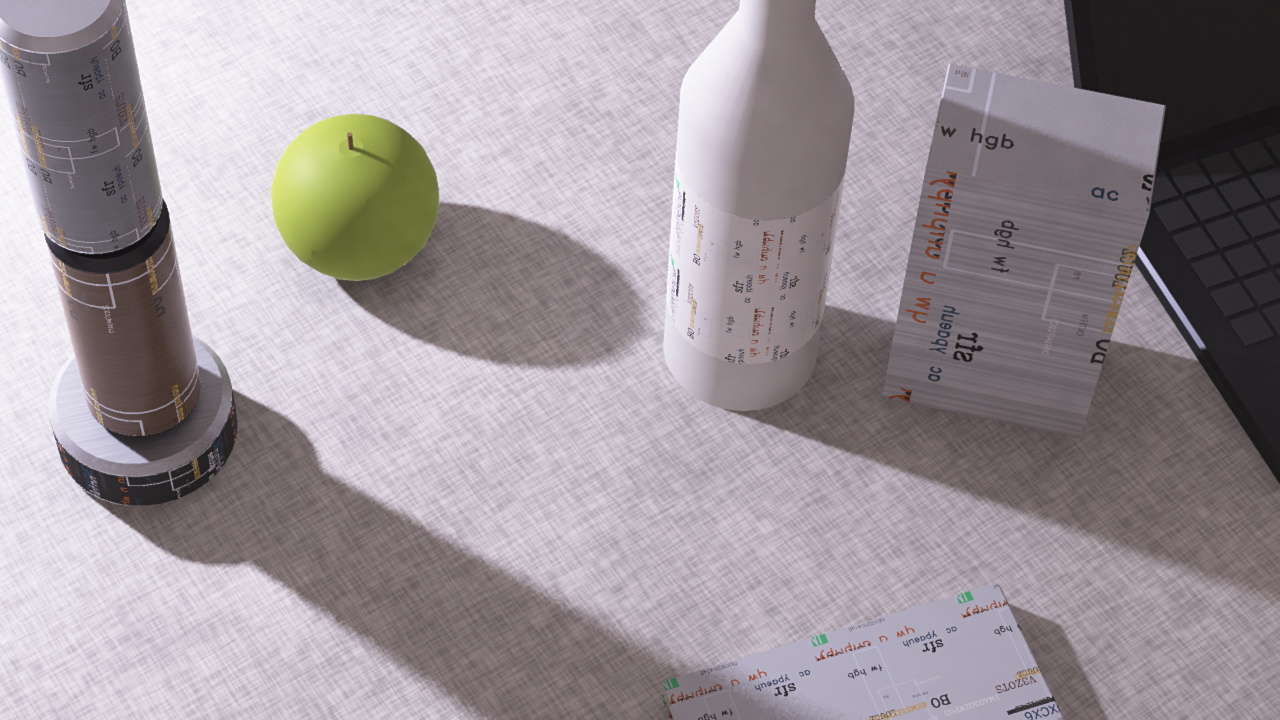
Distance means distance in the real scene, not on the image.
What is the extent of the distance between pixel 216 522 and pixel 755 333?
267 millimetres

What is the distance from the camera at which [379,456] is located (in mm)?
1245

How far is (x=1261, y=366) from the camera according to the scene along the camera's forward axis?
4.188 feet

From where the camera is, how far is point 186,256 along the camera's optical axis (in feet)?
4.294

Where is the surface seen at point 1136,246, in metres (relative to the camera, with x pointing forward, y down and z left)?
(1.138, -0.049, -0.216)

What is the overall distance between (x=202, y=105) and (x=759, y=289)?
350 mm

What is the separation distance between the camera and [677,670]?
46.62 inches

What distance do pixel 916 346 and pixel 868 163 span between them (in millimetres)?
157

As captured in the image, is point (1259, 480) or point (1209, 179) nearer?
point (1259, 480)

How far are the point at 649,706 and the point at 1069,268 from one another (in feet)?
0.889

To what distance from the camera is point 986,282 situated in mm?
1182

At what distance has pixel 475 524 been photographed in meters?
1.225

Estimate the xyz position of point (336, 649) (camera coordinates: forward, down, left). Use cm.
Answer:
(118.5, 13.1, 13.8)

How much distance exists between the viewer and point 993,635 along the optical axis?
1.183 m

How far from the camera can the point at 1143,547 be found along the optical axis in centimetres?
122.9

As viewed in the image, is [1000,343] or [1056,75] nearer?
[1000,343]

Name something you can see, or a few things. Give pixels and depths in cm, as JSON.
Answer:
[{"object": "box", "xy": [1022, 248], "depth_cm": 115.7}]

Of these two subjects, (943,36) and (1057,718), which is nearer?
(1057,718)
